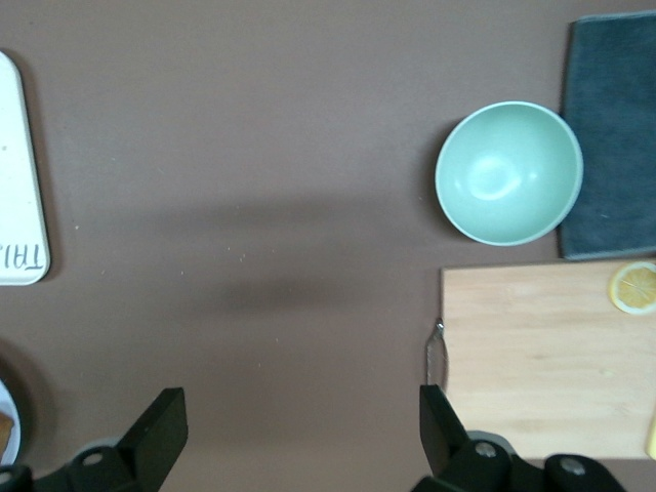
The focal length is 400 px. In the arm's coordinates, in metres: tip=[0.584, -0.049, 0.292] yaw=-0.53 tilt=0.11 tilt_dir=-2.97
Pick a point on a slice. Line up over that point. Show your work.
Slice: at (631, 286)
Spot straight below the gripper: (340, 252)
Error right in the image ≈ 0.312 m
Error up in the image ≈ -0.033 m
Image right, in the arm's axes = (cos(yaw), sin(yaw)) = (cos(-0.53), sin(-0.53)) = (0.863, -0.506)
Image up, in the arm's axes = (-sin(yaw), cos(yaw)) = (0.506, 0.863)
Move = error right * image right + error up * image up = 0.312 * (0.863, -0.506) + (-0.033) * (0.506, 0.863) = (0.253, -0.186) m
New position = tip + move = (0.584, -0.049) + (0.253, -0.186) = (0.837, -0.235) m
Distance to move = sqrt(0.253^2 + (-0.186)^2) = 0.314 m
Already lined up (within 0.02 m)? 0.314 >= 0.02, so no
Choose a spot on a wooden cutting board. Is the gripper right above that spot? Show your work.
Wooden cutting board: at (551, 368)
Spot straight below the gripper: (340, 252)
Error right in the image ≈ 0.239 m
Error up in the image ≈ -0.130 m
Image right, in the arm's axes = (cos(yaw), sin(yaw)) = (cos(-0.53), sin(-0.53)) = (0.863, -0.506)
Image up, in the arm's axes = (-sin(yaw), cos(yaw)) = (0.506, 0.863)
Move = error right * image right + error up * image up = 0.239 * (0.863, -0.506) + (-0.130) * (0.506, 0.863) = (0.140, -0.233) m
New position = tip + move = (0.584, -0.049) + (0.140, -0.233) = (0.724, -0.282) m
Distance to move = sqrt(0.140^2 + (-0.233)^2) = 0.272 m
Lined up (within 0.02 m)? 0.272 >= 0.02, so no
